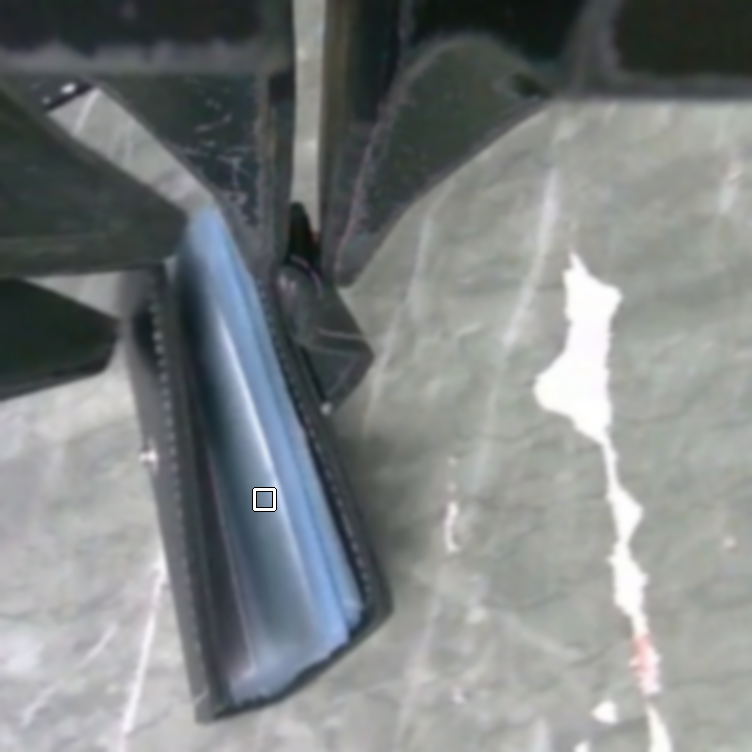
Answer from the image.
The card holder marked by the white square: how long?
9.5 centimeters

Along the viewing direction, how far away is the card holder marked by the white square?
18.8 centimeters

